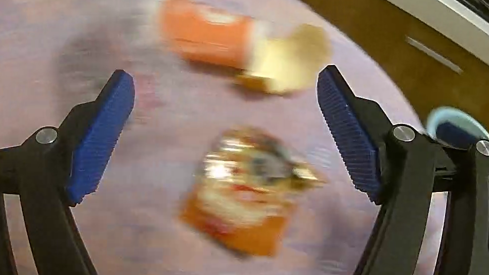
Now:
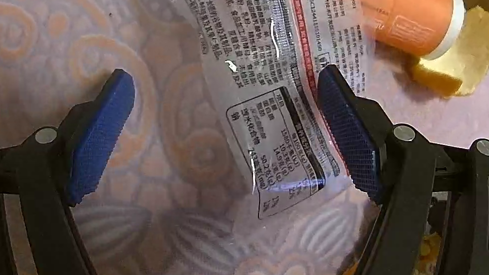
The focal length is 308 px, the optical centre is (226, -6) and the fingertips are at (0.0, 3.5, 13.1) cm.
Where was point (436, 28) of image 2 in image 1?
[236, 44]
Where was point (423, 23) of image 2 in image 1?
[228, 43]
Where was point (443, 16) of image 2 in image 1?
[238, 35]
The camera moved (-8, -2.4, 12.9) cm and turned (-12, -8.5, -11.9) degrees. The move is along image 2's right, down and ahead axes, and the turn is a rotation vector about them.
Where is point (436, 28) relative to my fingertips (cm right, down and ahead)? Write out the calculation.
In image 1: (236, 44)
Lens distortion: too large to triangulate
Depth by eye ≈ 15.9 cm
Right of the camera ≈ 13.0 cm
Down from the camera ≈ 2.1 cm
From the fingertips = (right, down, depth) - fingertips = (13.0, 2.1, 15.9) - (0.0, 3.5, 13.1) = (13.0, -1.4, 2.8) cm
Is that point where the fingertips would close? no
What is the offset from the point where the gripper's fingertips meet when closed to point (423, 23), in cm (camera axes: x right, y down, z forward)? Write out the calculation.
In image 1: (228, 43)
Lens distortion: too large to triangulate
Depth by eye ≈ 15.9 cm
Right of the camera ≈ 12.0 cm
Down from the camera ≈ 1.8 cm
From the fingertips = (right, down, depth) - fingertips = (12.0, 1.8, 15.9) - (0.0, 3.5, 13.1) = (12.0, -1.7, 2.8) cm
Is that point where the fingertips would close? no
